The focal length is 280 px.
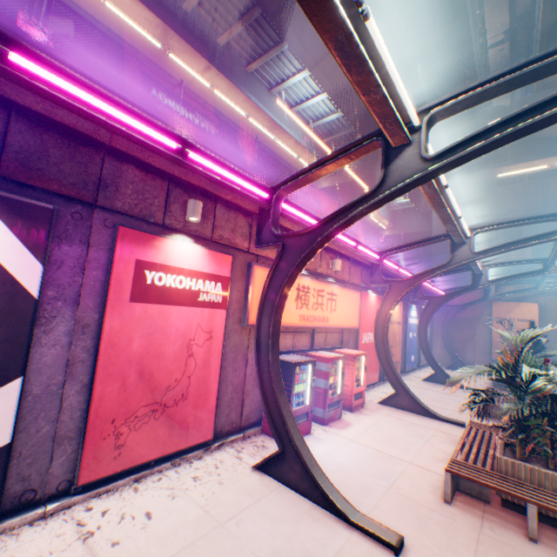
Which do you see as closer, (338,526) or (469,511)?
(338,526)

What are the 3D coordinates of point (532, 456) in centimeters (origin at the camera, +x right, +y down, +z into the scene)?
(509, 357, 559)

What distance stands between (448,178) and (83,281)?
19.8 metres

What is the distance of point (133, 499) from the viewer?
4625 mm

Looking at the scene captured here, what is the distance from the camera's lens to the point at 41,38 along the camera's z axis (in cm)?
424

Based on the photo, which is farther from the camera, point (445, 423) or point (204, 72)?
point (204, 72)

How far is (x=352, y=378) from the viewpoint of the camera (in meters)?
10.0

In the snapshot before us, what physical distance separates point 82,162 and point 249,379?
19.7 feet

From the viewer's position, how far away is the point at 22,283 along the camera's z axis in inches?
155

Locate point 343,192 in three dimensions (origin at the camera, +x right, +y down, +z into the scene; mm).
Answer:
(5115, -6762, 21969)

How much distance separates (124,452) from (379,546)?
14.5 ft

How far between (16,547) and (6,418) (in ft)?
5.29

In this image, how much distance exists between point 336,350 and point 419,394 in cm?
589

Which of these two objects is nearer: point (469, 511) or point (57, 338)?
point (57, 338)

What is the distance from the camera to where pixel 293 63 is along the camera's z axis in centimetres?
1373

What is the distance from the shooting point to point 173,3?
11.0m

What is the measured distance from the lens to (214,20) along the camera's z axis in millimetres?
11969

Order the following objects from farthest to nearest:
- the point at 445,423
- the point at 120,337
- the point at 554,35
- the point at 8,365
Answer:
the point at 554,35, the point at 445,423, the point at 120,337, the point at 8,365

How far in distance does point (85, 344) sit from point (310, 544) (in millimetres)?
4645

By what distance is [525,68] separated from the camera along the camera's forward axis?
12.8 ft

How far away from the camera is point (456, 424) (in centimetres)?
955

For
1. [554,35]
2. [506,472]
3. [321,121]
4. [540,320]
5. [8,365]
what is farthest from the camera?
[540,320]

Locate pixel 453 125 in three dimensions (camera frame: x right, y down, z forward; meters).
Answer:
(10.19, -8.88, 16.19)
